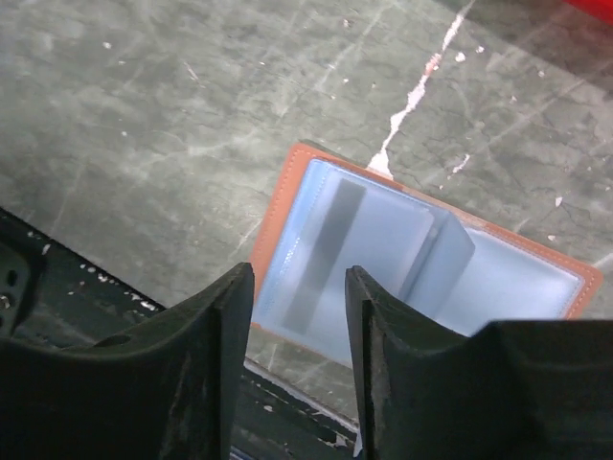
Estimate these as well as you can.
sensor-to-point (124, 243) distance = 219 mm
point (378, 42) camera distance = 172 mm
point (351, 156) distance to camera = 187 mm
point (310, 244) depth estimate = 199 mm
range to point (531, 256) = 183 mm
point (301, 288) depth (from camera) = 207 mm
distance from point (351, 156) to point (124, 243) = 141 mm
